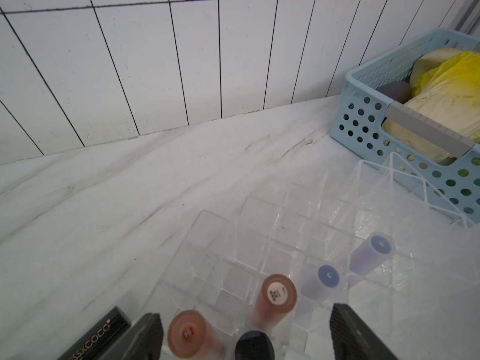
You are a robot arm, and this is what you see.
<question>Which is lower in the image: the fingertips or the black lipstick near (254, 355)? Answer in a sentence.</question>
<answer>The black lipstick near (254, 355) is lower in the image.</answer>
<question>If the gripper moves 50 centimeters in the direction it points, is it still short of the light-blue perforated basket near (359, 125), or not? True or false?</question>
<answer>False.</answer>
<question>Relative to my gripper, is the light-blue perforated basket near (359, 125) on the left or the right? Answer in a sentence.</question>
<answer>With respect to the fingers, the light-blue perforated basket near (359, 125) is located on the right.</answer>
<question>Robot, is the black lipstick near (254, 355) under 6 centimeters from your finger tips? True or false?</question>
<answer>True.</answer>
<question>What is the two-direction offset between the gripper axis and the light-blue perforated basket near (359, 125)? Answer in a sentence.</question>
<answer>Aligning the claw with the light-blue perforated basket near (359, 125) in the end effector's frame takes 15.9 centimeters right and 3.8 centimeters up.</answer>
